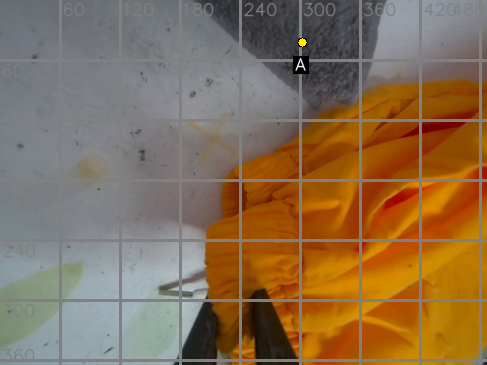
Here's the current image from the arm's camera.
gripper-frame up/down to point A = 10 cm up
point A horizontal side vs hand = Right
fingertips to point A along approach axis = 5 cm
